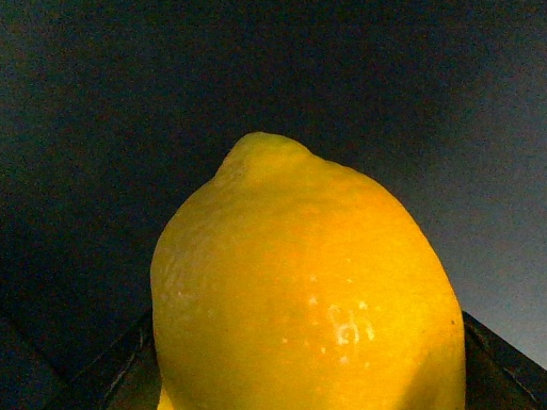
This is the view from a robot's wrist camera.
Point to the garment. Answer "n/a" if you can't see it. n/a
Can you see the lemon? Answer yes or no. yes
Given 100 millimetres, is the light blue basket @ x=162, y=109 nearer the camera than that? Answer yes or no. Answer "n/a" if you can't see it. n/a
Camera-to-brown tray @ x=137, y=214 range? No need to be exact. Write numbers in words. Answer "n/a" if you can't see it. n/a
